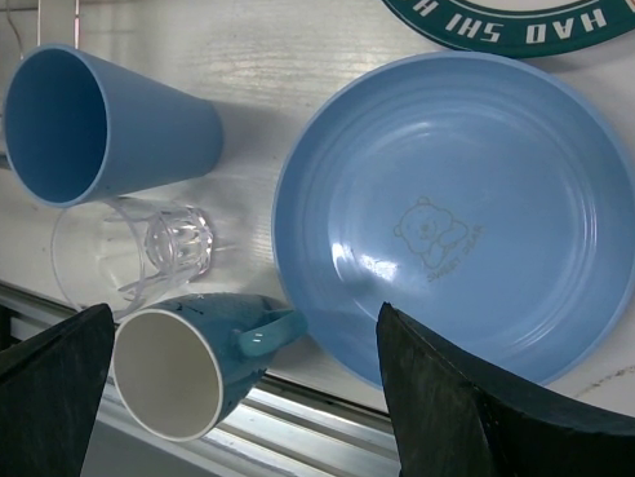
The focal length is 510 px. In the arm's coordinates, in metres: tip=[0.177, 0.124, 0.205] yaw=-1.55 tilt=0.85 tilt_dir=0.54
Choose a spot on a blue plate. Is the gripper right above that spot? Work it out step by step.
Blue plate: at (458, 191)
Where the gripper would land: (409, 241)
Error right in the picture ≈ 0.027 m
Error up in the picture ≈ 0.031 m
Picture right, in the arm's axes = (cos(yaw), sin(yaw)) = (cos(-1.55), sin(-1.55)) = (0.021, -1.000)
Picture up, in the arm's axes = (-sin(yaw), cos(yaw)) = (1.000, 0.021)
Move = error right × picture right + error up × picture up = 0.027 × (0.021, -1.000) + 0.031 × (1.000, 0.021) = (0.032, -0.026) m
Goal = tip + move = (0.177, 0.124) + (0.032, -0.026) = (0.209, 0.098) m
Length of the move = √(0.032² + (-0.026)²) = 0.041 m
Lined up (within 0.02 m)? 0.041 ≥ 0.02, so no
